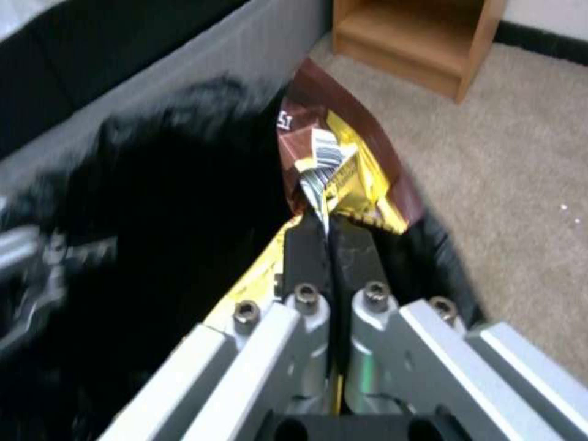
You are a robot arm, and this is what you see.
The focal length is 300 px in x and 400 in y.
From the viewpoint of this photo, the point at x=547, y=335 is 454 mm away.
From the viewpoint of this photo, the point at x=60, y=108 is 479 mm away.
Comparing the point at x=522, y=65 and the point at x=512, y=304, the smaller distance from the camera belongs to the point at x=512, y=304.
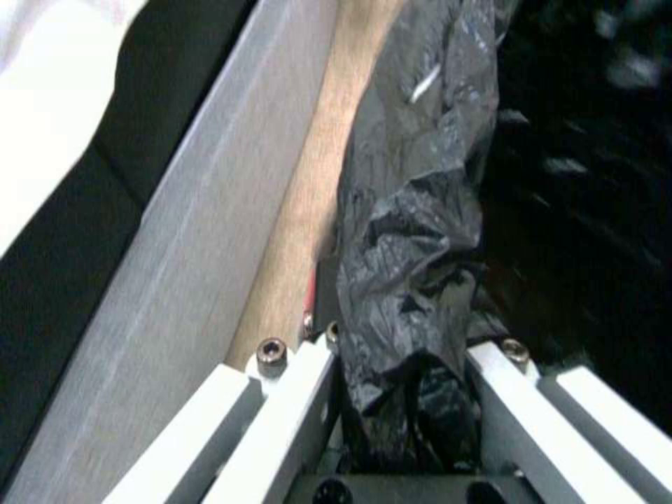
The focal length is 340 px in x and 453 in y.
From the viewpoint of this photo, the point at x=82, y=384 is 273 mm away.
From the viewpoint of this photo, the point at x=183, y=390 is 371 mm away.
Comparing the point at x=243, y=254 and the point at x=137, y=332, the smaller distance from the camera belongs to the point at x=137, y=332.
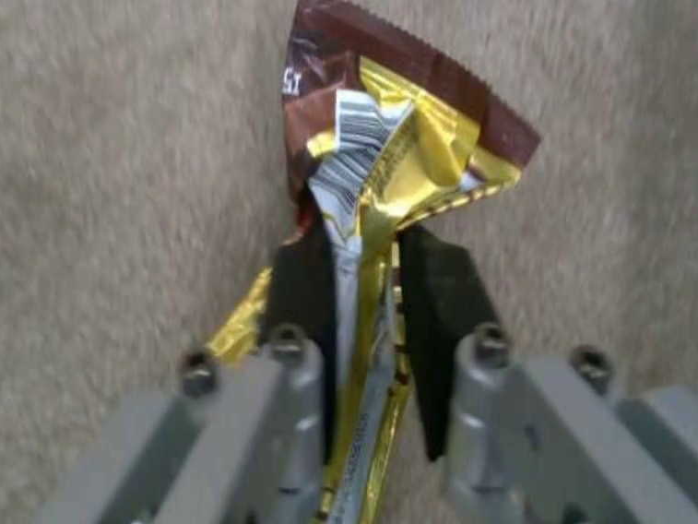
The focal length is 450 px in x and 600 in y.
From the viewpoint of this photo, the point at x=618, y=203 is 156 mm away.
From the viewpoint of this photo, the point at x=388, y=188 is 116 mm away.
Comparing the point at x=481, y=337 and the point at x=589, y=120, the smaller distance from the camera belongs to the point at x=481, y=337.
